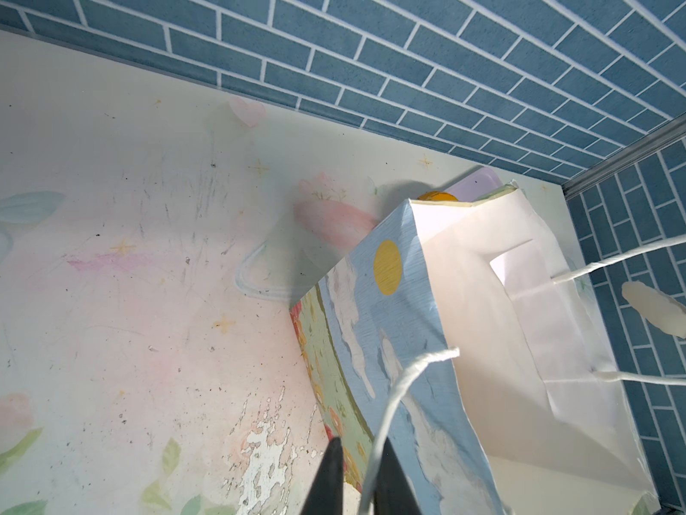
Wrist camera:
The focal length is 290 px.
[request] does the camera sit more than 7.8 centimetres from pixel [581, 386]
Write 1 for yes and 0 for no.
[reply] 1
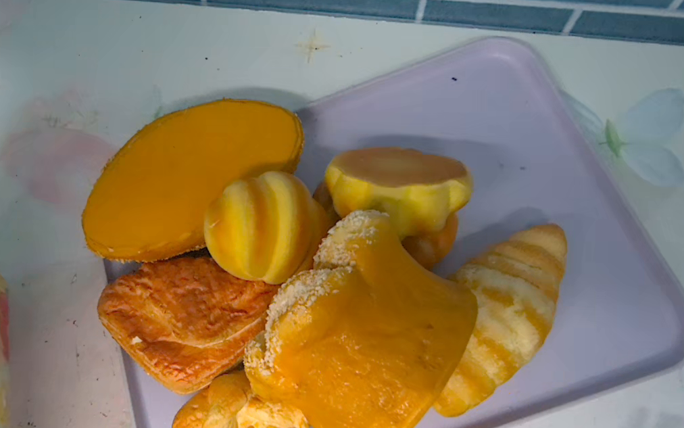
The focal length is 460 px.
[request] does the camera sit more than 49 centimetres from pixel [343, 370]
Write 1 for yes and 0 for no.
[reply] 0
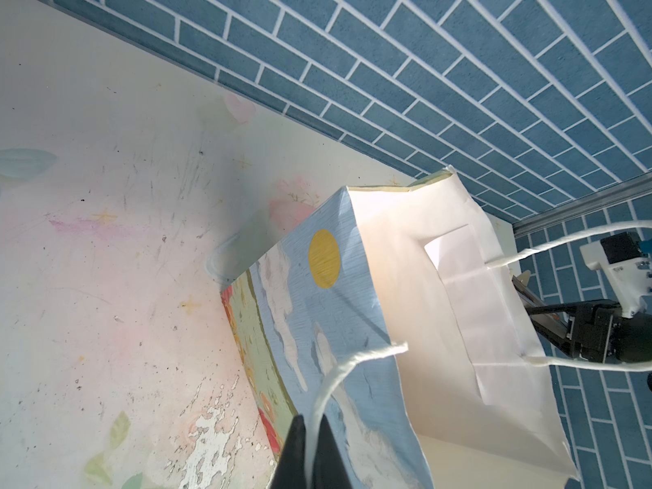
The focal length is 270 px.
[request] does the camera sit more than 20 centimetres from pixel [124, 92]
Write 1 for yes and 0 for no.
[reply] 1
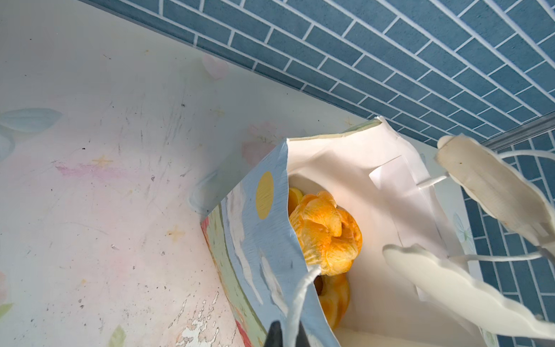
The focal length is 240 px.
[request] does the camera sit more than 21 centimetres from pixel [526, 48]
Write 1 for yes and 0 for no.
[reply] 1
